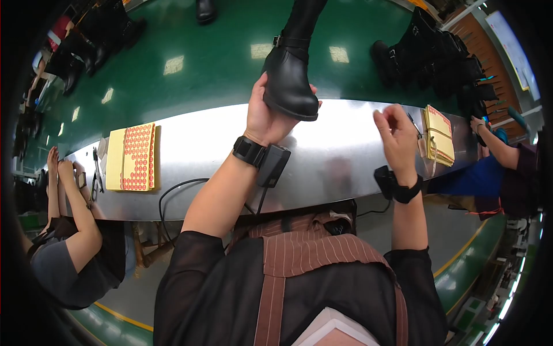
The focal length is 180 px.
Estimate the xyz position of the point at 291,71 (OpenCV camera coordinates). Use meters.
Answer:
(0.016, -0.154, 0.245)

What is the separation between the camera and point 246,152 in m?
0.273

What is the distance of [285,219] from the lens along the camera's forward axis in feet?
1.336

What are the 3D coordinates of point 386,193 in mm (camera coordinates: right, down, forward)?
(211, 46, 304)

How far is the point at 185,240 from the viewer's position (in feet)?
0.827

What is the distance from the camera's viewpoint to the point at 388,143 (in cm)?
23.8

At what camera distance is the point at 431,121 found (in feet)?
1.358

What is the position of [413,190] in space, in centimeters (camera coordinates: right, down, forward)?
(23.2, 3.5, 24.2)

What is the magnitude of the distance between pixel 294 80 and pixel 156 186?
35.9 cm

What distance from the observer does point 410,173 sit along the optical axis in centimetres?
23.1

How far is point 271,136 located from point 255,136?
2.7 centimetres

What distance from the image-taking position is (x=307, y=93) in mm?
240

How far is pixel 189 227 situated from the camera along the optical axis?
0.910 ft

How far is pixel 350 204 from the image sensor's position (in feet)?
1.789

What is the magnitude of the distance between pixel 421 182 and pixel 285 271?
269 mm
